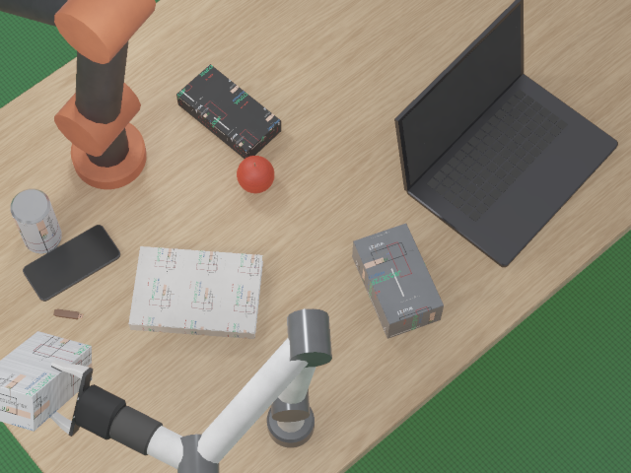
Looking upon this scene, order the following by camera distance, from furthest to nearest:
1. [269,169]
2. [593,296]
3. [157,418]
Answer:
[593,296]
[269,169]
[157,418]

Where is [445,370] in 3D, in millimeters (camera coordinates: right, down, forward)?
(214, 220, 2223)

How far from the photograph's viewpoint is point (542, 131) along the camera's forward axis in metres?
2.41

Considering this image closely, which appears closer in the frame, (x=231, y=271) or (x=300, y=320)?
(x=300, y=320)

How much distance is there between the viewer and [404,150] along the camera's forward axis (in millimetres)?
2263

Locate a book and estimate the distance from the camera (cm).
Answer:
[196, 293], 225.4 cm

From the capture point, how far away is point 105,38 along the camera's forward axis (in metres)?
1.88

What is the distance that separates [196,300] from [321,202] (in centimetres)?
28.9

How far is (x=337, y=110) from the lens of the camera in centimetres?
244.1

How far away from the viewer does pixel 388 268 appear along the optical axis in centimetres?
223.3

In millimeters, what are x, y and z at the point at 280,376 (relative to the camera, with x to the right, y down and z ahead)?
(-48, 191, 1832)

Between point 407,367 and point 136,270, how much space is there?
49.0 centimetres

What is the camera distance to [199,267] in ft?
7.46

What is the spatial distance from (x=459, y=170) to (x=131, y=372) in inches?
26.41

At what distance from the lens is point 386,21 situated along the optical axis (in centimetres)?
252.8

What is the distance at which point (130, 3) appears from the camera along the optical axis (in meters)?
1.90

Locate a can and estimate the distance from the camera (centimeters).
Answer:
(35, 221), 220.7 centimeters

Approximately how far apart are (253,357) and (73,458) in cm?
33.4
